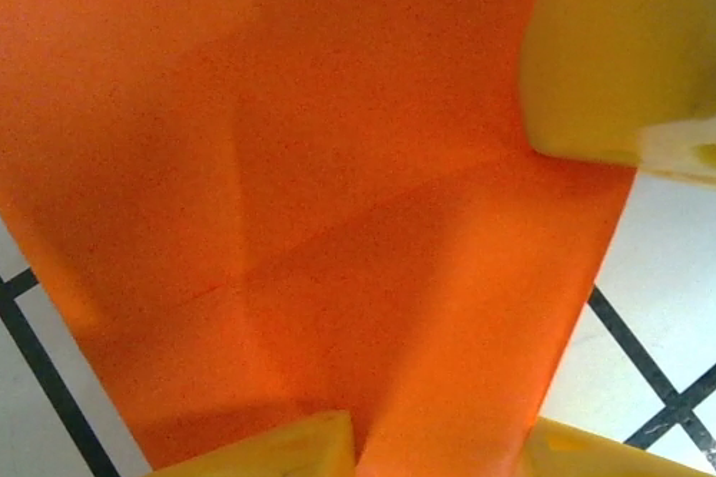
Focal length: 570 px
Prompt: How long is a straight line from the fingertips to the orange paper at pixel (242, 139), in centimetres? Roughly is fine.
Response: It's 7 cm.

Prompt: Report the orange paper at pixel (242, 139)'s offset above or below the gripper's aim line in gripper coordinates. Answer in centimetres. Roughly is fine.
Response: Move 4 cm up.

